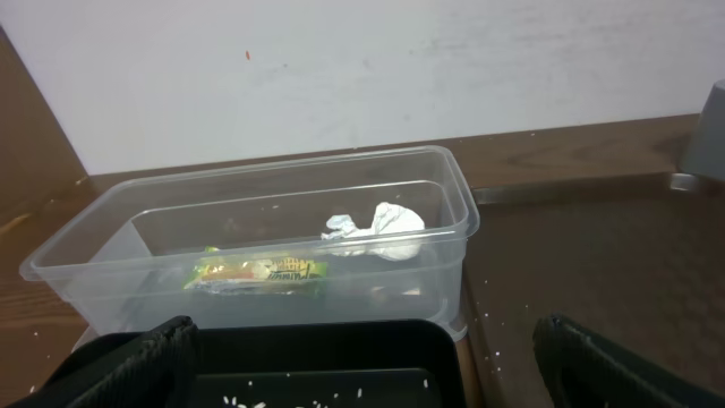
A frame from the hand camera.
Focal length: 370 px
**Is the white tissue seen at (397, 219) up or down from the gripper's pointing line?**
Down

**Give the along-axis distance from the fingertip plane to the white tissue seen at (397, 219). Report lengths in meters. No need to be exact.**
0.23 meters

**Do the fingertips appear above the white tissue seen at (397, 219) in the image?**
No

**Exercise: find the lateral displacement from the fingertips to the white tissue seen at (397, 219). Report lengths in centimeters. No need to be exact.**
Right: 3 centimeters

